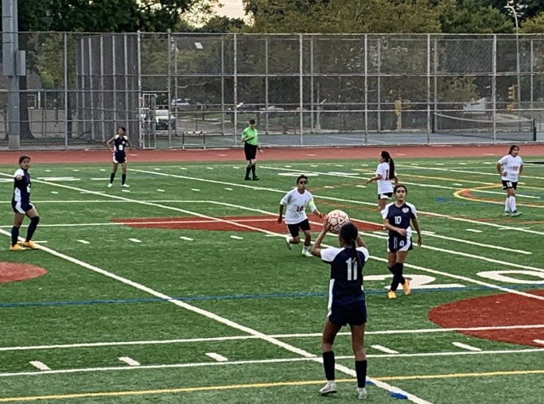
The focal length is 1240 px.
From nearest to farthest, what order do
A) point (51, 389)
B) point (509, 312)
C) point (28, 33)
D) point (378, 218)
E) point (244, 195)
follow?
point (51, 389) < point (509, 312) < point (378, 218) < point (244, 195) < point (28, 33)

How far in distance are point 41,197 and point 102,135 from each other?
2474cm

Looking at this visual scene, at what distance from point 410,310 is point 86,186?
21.8 metres

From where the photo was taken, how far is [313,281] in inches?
808

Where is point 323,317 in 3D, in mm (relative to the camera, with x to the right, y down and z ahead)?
(713, 1608, 17250)

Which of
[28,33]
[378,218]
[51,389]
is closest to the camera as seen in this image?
[51,389]

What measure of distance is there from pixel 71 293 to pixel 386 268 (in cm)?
584

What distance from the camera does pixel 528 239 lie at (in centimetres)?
2573

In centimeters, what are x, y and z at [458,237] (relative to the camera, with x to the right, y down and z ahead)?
(392, 74, 2611)

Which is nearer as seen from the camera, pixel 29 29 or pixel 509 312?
pixel 509 312

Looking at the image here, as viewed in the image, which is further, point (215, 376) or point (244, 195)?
point (244, 195)

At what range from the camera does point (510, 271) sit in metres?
21.4

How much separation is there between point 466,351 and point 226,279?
6456 millimetres

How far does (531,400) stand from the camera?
1230 cm

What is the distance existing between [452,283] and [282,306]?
3.51m

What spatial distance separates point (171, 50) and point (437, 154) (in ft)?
42.6

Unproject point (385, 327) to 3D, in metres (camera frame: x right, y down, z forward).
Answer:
(1.51, 1.67, 16.55)

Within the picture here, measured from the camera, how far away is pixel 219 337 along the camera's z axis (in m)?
15.8

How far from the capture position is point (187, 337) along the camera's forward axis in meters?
15.8

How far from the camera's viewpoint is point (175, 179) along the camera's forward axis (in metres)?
40.8

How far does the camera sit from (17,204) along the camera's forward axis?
23.9 meters

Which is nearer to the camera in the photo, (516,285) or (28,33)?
(516,285)

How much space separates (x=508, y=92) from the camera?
61.3 meters
